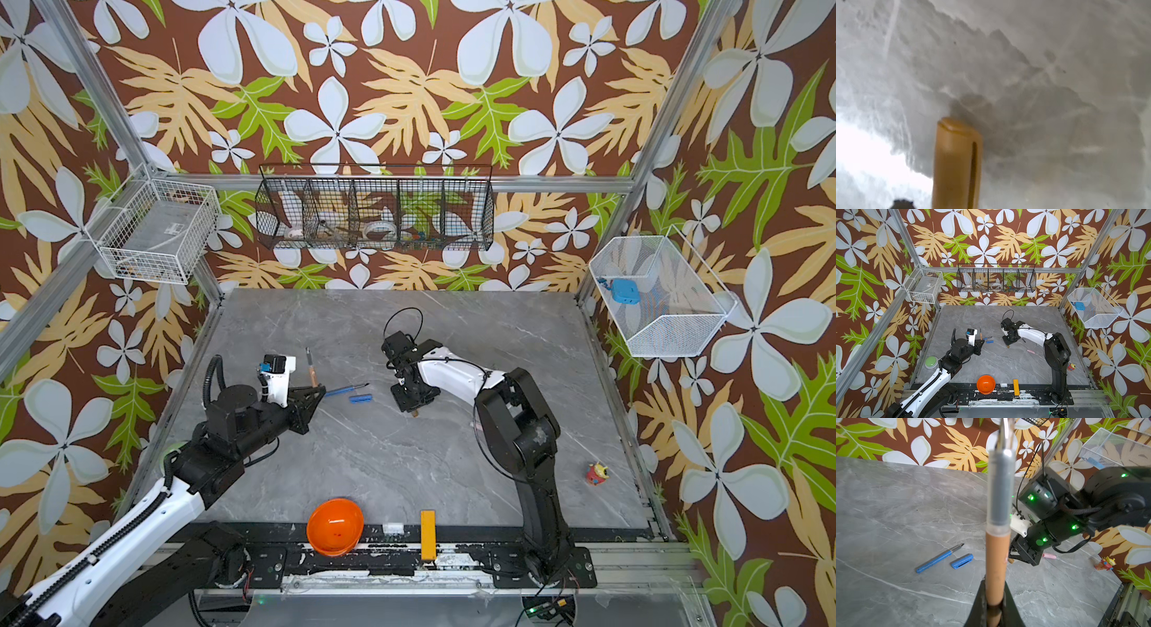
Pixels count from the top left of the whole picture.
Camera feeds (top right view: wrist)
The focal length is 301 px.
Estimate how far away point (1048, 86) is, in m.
0.106
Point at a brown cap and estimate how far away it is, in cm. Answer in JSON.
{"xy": [956, 185], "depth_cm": 10.2}
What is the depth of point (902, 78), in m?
0.104
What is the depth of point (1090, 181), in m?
0.115
